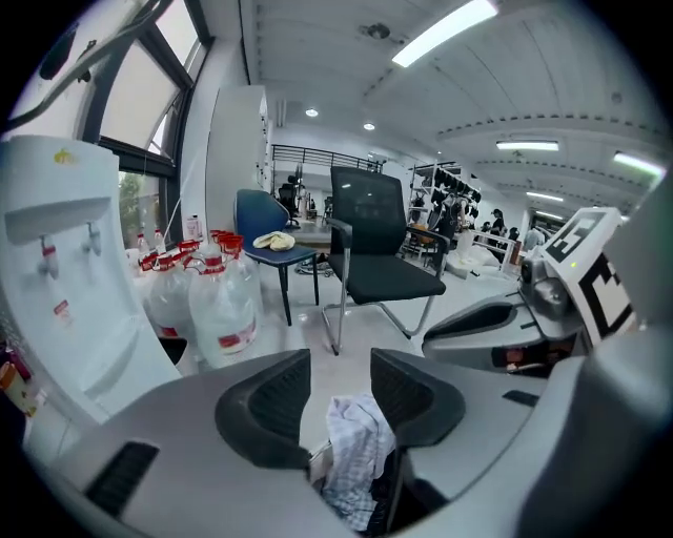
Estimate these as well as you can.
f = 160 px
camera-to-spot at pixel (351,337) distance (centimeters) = 89.1
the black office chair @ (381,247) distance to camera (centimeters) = 96.3
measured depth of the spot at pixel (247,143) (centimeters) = 99.2
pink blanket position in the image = Pink blanket not visible
